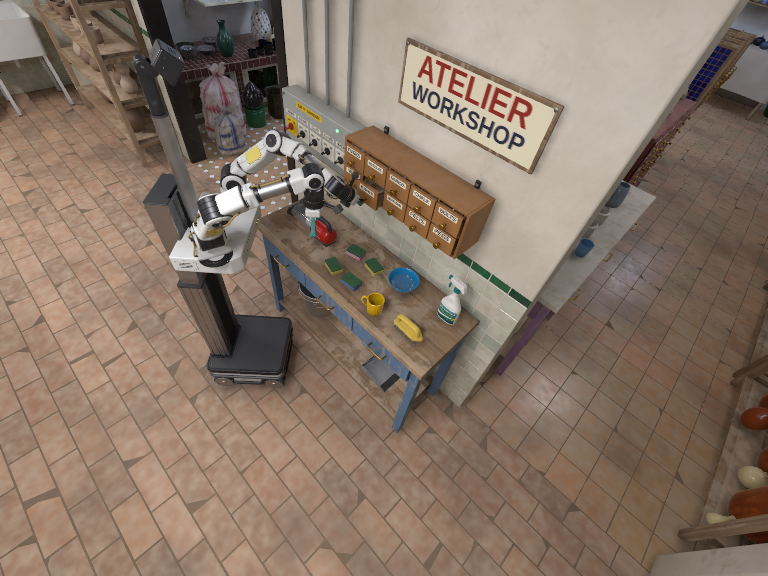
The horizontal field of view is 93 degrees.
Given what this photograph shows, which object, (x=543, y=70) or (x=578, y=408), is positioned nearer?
(x=543, y=70)

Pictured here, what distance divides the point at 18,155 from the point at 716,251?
278.37 inches

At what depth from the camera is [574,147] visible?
1114 millimetres

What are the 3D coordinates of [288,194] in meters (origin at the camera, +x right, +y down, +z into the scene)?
(-0.948, -0.928, 3.630)

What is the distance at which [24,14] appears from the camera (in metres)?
3.70

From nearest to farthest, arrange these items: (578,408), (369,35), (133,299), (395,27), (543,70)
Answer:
(543,70) < (395,27) < (369,35) < (578,408) < (133,299)

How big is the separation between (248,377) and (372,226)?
1.17 meters

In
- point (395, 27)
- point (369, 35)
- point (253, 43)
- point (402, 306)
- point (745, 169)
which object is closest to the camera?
point (395, 27)

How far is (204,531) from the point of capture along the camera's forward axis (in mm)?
1846

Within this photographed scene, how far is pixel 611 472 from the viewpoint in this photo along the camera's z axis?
2.25 meters

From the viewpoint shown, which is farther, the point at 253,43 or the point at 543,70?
the point at 253,43

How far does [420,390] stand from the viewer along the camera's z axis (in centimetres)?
230.7

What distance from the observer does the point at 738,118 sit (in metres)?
6.25

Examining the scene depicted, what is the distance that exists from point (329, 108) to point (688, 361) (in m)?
3.19

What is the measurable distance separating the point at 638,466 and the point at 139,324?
3.41 metres

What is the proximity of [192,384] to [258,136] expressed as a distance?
3.07m

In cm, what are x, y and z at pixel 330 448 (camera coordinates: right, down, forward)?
(-31.6, 94.8, 216.1)

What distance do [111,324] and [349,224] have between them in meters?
1.82

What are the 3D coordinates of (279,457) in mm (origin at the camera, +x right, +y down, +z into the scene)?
(-600, 973, 2101)

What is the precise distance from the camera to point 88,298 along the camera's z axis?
2630mm

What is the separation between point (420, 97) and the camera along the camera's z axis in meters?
1.40

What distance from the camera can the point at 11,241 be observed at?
2884mm

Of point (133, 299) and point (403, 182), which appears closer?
point (403, 182)
